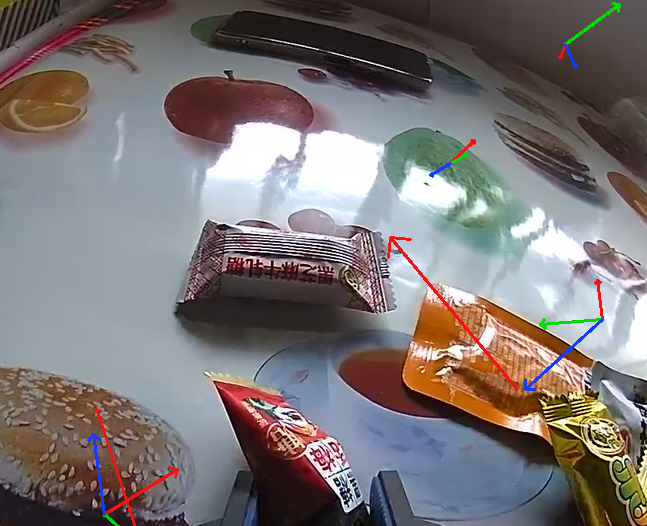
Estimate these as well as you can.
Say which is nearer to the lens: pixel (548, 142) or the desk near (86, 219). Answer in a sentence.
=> From the camera's viewpoint, the closer of pixel (548, 142) and the desk near (86, 219) is the desk near (86, 219).
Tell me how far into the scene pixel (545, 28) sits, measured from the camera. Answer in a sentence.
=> The photo places pixel (545, 28) at a depth of 19.0 inches.
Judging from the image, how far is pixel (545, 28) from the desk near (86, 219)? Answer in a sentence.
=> Measured point to point, pixel (545, 28) and the desk near (86, 219) are 21.5 inches apart.
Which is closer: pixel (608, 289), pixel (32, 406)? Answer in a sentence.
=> Comparing pixel (608, 289) and pixel (32, 406), the smaller distance from the camera belongs to pixel (32, 406).
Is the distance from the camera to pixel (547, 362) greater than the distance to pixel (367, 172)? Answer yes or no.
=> no
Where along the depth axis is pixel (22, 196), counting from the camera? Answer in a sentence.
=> The camera sees pixel (22, 196) at a depth of 6.8 inches.
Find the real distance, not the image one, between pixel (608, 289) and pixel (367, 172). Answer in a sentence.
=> A straight line from pixel (608, 289) to pixel (367, 172) would be 5.7 inches long.
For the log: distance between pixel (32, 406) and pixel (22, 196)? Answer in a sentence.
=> As the crow flies, pixel (32, 406) to pixel (22, 196) is 3.9 inches.
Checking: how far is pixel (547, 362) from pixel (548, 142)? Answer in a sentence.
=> Measured in 3D, the distance from pixel (547, 362) to pixel (548, 142) is 9.5 inches.
